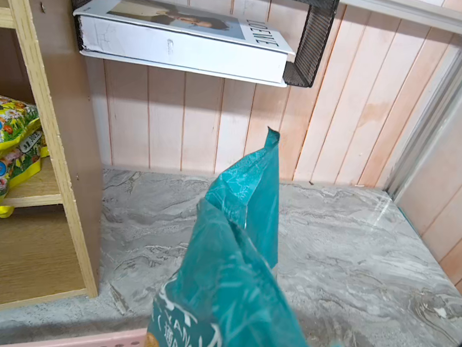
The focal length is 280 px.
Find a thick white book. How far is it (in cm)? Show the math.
Position in the image: (132, 29)
Edge pixels: (78, 20), (290, 54)
Span in the image = sqrt((290 - 78)**2 + (54 - 20)**2) = 215 px
Actual span ~ 24.4 cm
Distance = focal length * actual span / span in the image = 280 * 24.4 / 215 = 31.8 cm
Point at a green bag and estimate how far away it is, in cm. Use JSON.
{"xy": [249, 331], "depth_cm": 7.3}
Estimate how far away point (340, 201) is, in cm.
64.7
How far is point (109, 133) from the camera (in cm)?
53.4
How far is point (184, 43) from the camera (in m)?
0.336
